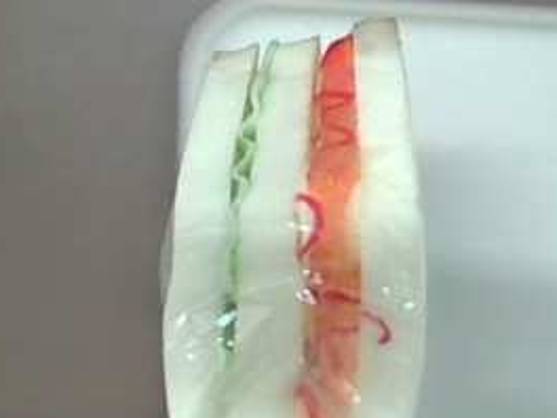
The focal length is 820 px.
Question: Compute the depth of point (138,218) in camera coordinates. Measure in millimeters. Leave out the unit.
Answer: 375

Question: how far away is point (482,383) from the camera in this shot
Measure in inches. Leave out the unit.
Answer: 14.4

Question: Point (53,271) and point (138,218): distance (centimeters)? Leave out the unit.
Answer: 4.7

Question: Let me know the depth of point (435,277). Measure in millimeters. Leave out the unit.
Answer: 361

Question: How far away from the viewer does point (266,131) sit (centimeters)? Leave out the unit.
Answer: 16.8

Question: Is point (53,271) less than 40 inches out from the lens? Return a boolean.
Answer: True

